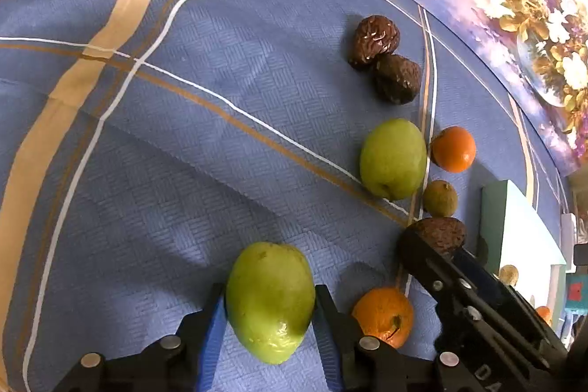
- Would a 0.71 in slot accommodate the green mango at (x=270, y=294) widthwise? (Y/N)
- N
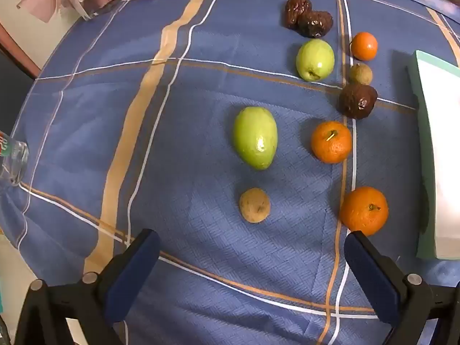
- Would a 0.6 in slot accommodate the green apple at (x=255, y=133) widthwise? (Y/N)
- N
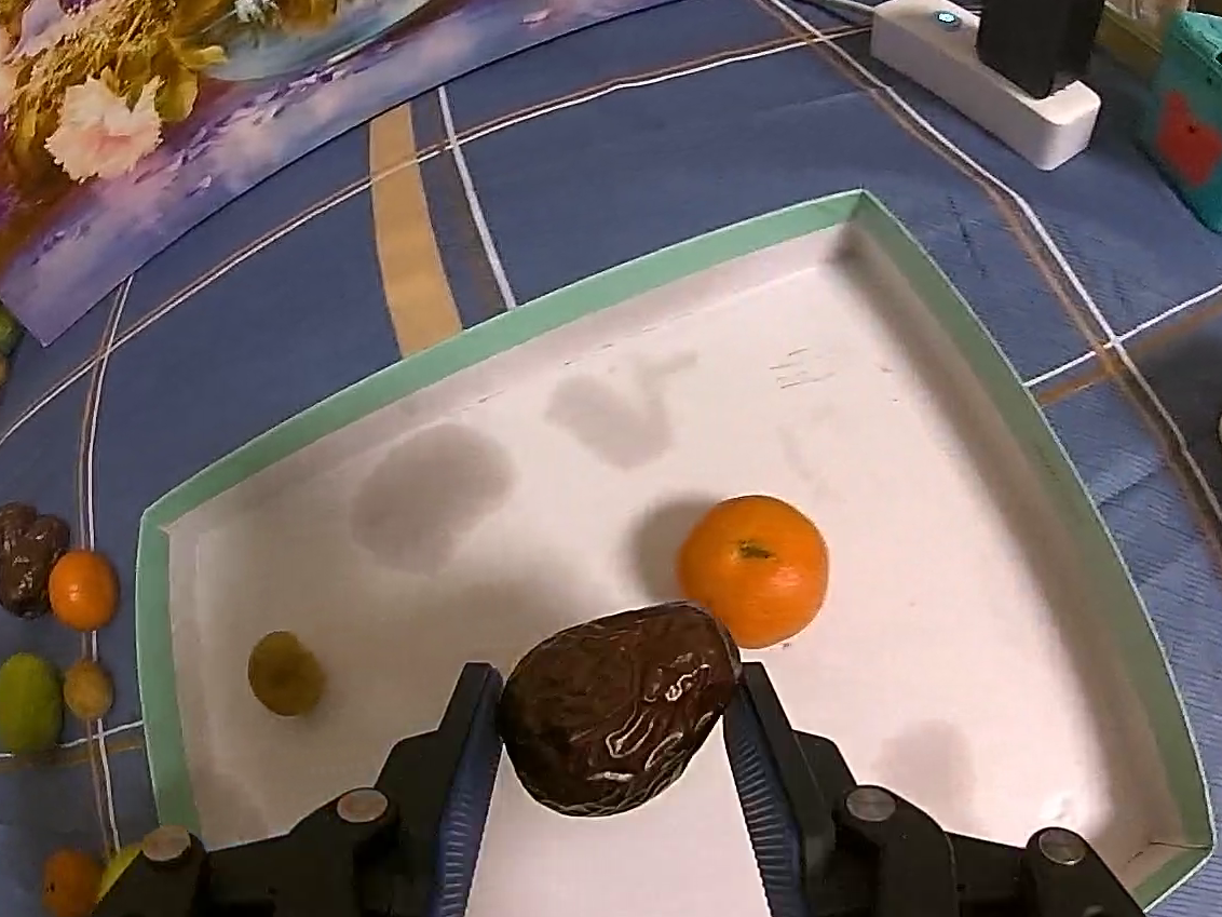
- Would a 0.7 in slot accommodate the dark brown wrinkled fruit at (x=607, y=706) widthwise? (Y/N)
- N
